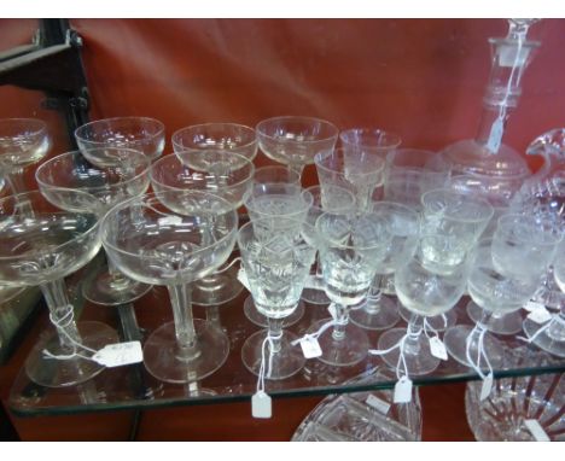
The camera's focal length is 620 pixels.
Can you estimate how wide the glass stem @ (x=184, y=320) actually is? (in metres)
0.01 metres.
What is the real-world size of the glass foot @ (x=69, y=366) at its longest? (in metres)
0.07 metres.
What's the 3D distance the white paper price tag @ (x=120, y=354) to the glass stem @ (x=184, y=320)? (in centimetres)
5 centimetres.
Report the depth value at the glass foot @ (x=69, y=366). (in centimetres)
42 centimetres.
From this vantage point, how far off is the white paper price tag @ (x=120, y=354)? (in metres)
0.42 metres.
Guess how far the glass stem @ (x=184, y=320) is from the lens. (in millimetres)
424 millimetres.
